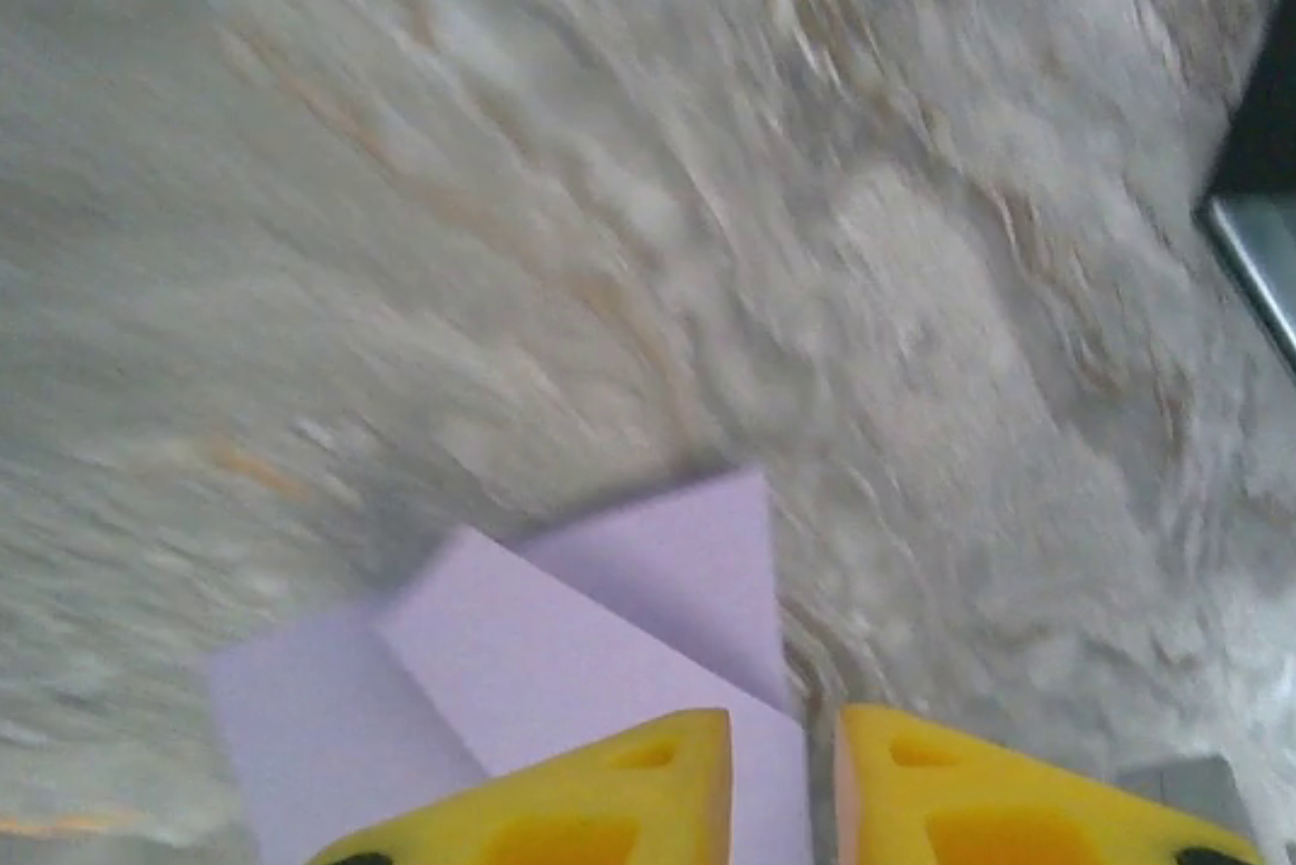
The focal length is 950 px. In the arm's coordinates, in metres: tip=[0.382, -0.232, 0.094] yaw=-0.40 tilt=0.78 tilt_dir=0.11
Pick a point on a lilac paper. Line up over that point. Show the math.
Lilac paper: at (524, 665)
Where the gripper would land: (462, 585)
Offset right in the image ~ 0.009 m
Offset up in the image ~ -0.016 m
Image right, in the arm's axes = (cos(yaw), sin(yaw)) = (cos(-0.40), sin(-0.40)) = (0.921, -0.389)
Image up, in the arm's axes = (-sin(yaw), cos(yaw)) = (0.389, 0.921)
Move = offset right * image right + offset up * image up = 0.009 * (0.921, -0.389) + (-0.016) * (0.389, 0.921) = (0.002, -0.018) m
New position = tip + move = (0.382, -0.232) + (0.002, -0.018) = (0.384, -0.250) m
Length of the move = sqrt(0.002**2 + (-0.018)**2) = 0.018 m
Lined up before the move (within 0.02 m)? 0.018 < 0.02, so yes
